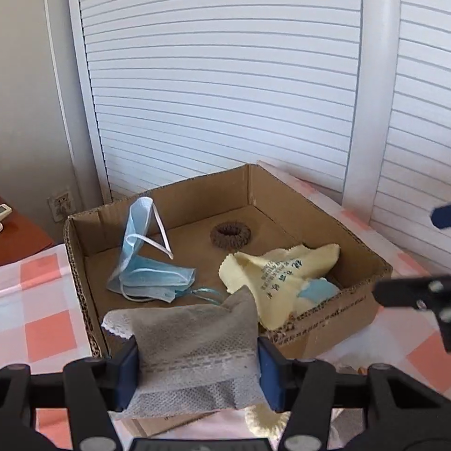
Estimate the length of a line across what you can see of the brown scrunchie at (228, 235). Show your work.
Physical span ~ 4.7 cm
Edge pixels: (210, 236), (250, 236)
Span in pixels = 250 - 210 = 40 px
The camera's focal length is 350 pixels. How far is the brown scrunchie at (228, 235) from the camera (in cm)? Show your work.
Distance from the camera = focal length * physical span / span in pixels = 350 * 4.7 / 40 = 41.1 cm
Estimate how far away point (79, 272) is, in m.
0.322
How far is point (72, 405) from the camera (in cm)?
7.4
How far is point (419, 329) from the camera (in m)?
0.304
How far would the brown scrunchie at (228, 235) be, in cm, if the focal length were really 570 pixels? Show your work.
Distance from the camera = focal length * physical span / span in pixels = 570 * 4.7 / 40 = 67.0 cm
